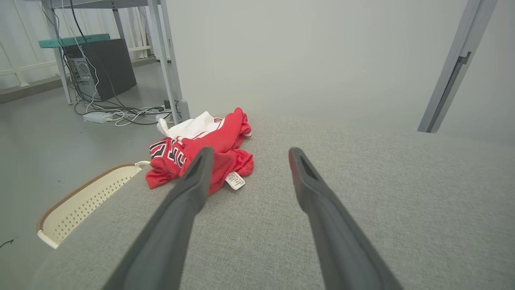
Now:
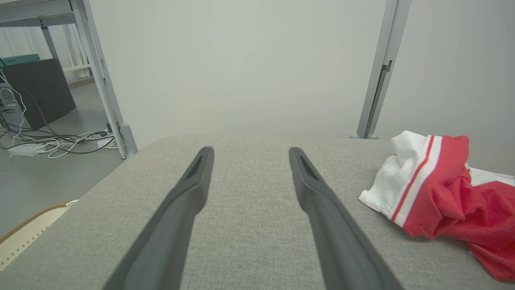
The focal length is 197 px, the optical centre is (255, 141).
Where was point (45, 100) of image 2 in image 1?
[113, 76]
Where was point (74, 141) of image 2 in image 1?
[136, 113]
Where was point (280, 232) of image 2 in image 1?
[351, 204]
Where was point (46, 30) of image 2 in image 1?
[116, 12]
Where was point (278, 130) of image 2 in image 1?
[330, 118]
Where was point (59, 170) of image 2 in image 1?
[124, 137]
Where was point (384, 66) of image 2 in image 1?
[460, 57]
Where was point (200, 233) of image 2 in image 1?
[273, 194]
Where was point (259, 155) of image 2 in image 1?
[321, 135]
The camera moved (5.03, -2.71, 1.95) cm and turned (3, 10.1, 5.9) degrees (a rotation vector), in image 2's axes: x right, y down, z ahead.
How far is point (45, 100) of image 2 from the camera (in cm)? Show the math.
Same point in image 1: (113, 76)
Lens distortion: too large to triangulate
Depth ≈ 143.9 cm
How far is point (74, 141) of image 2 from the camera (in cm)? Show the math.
Same point in image 1: (136, 113)
Lens distortion: too large to triangulate
Depth ≈ 118.2 cm
